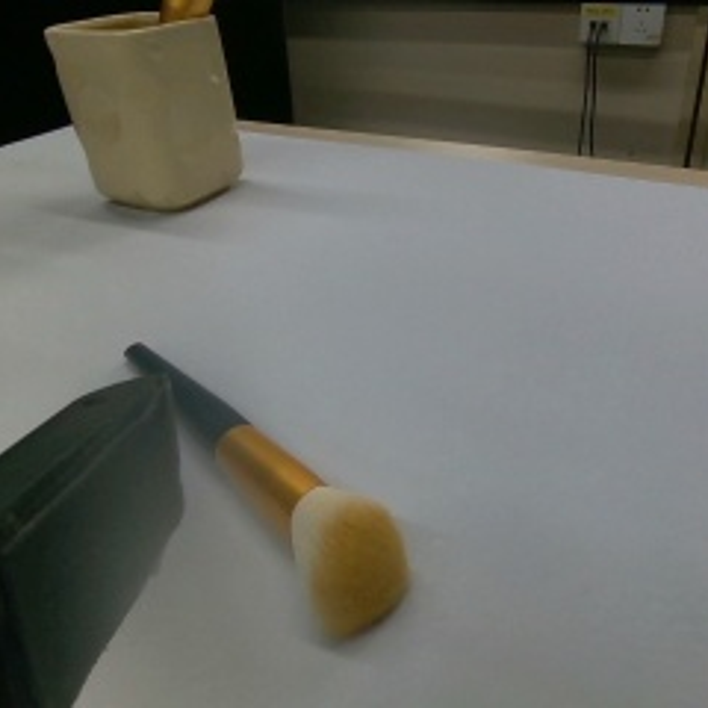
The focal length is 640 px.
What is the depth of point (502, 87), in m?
1.488
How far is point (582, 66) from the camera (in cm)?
139.1
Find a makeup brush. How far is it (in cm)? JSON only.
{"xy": [337, 523], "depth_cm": 15.9}
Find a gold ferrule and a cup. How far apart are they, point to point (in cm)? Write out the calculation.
Gold ferrule: pixel (275, 479), depth ≈ 18.5 cm
Cup: pixel (143, 66), depth ≈ 36.2 cm
Gap across the image ≈ 23.3 cm
Depth gap = 36.2 - 18.5 = 17.7 cm
Distance = sqrt(gap across the image^2 + depth gap^2) = sqrt(23.3^2 + 17.7^2) = 29.3 cm
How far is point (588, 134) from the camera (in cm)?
145.5
